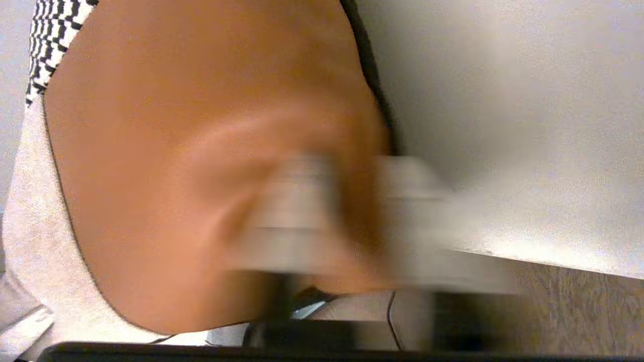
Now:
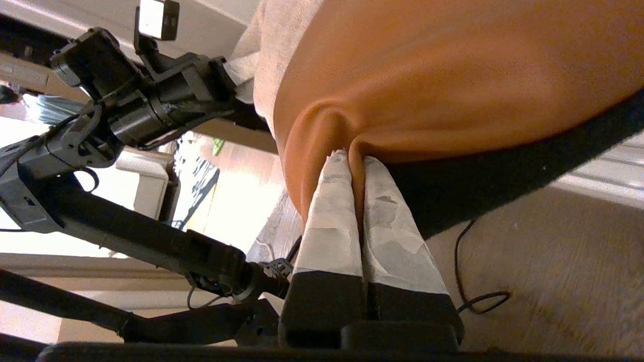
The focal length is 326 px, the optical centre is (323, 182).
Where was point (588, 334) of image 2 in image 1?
out of view
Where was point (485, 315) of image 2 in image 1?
out of view
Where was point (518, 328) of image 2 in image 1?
out of view
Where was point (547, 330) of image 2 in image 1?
out of view
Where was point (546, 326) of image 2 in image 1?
out of view
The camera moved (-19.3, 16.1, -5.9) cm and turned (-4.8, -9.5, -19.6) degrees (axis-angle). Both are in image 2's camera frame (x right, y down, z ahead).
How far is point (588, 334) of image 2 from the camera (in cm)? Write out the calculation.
In image 1: out of view, so can't triangulate
Depth ≈ 61.5 cm
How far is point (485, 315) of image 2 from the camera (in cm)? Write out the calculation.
In image 1: out of view, so can't triangulate
Depth ≈ 77.0 cm
